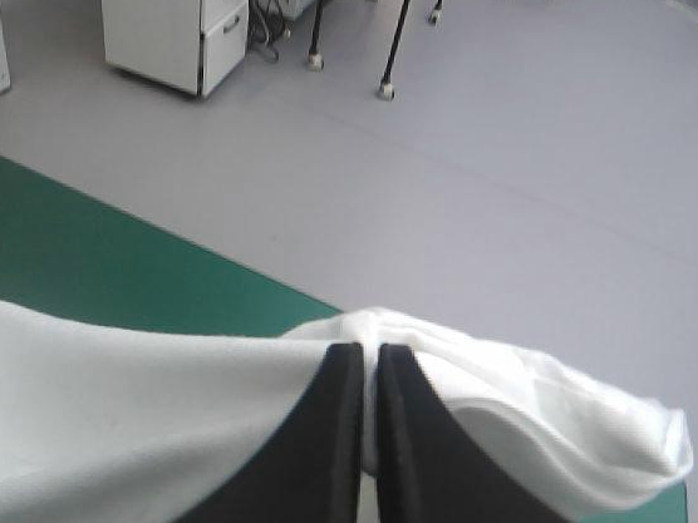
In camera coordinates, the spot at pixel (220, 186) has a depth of 1.93 m.
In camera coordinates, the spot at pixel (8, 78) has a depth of 2.12 m.
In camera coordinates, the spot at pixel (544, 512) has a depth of 0.07 m.
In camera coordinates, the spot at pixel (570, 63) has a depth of 2.94 m.
